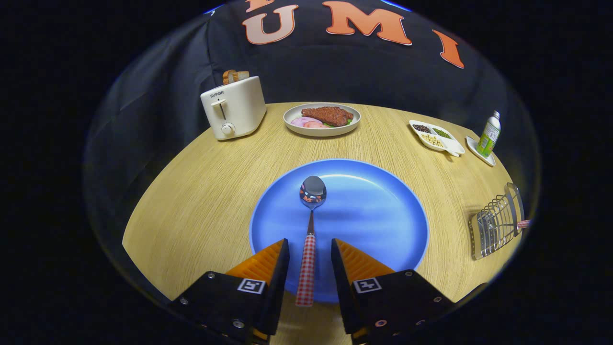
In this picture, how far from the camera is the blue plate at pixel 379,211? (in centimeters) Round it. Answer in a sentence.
The range from the camera to the blue plate at pixel 379,211 is 18 centimeters.
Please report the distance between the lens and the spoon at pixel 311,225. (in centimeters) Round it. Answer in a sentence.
Seen from the camera, the spoon at pixel 311,225 lies at a depth of 16 centimeters.
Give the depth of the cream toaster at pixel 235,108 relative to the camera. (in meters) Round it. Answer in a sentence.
The camera is separated from the cream toaster at pixel 235,108 by 0.30 meters.
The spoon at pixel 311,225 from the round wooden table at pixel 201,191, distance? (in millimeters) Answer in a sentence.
The real-world distance between the spoon at pixel 311,225 and the round wooden table at pixel 201,191 is approximately 209 millimeters.
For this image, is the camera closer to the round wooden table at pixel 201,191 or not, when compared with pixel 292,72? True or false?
true
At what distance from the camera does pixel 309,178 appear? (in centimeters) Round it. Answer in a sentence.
From where the picture was taken, pixel 309,178 is about 22 centimeters away.
